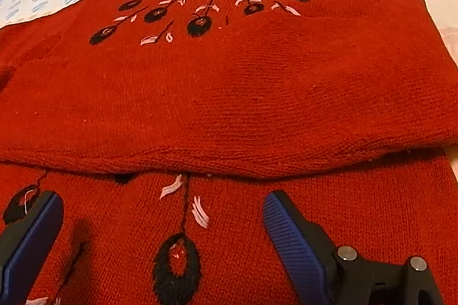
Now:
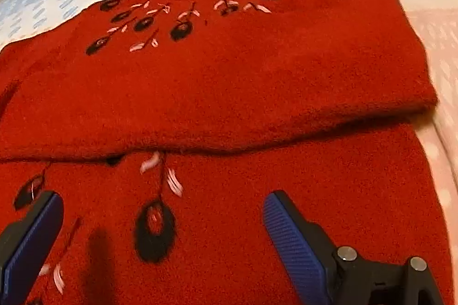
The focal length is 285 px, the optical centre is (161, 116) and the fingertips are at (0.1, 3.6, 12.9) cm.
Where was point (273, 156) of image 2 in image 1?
[310, 184]
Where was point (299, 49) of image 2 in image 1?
[334, 60]
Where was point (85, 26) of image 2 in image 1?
[90, 12]
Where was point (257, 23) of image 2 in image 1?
[286, 25]
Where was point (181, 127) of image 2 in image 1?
[205, 144]
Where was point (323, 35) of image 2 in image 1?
[357, 46]
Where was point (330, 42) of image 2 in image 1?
[366, 54]
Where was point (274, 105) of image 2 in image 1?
[312, 124]
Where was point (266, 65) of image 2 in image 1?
[299, 76]
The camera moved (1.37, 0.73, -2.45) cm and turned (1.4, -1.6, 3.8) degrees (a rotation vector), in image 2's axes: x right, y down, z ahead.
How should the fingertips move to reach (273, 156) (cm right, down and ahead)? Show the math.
Match in image 1: (310, 184)
Lens distortion: too large to triangulate
Estimated depth: about 12.8 cm
Right of the camera: about 5.4 cm
Down from the camera: about 1.9 cm
From the fingertips = (right, down, depth) - fingertips = (5.4, 1.9, 12.8) - (0.1, 3.6, 12.9) = (5.3, -1.7, -0.1) cm
Between the fingers? no
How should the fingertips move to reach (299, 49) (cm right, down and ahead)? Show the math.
Match in image 1: (334, 60)
Lens distortion: too large to triangulate
Estimated depth: about 16.0 cm
Right of the camera: about 8.6 cm
Down from the camera: about -4.2 cm
From the fingertips = (right, down, depth) - fingertips = (8.6, -4.2, 16.0) - (0.1, 3.6, 12.9) = (8.5, -7.8, 3.1) cm
Between the fingers? no
